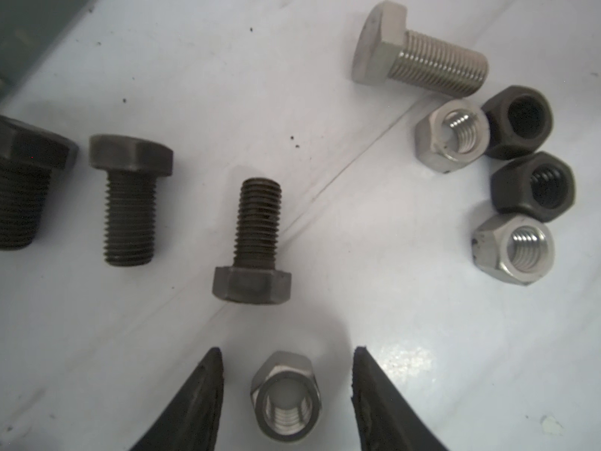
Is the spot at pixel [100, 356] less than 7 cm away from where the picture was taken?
no

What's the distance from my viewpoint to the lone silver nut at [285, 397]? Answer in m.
approx. 0.100 m

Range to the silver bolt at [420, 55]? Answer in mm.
approx. 94 mm

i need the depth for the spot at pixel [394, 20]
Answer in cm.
approx. 8.6 cm

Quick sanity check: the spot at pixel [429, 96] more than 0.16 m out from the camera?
no

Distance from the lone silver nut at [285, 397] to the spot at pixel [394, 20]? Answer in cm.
approx. 13.4 cm

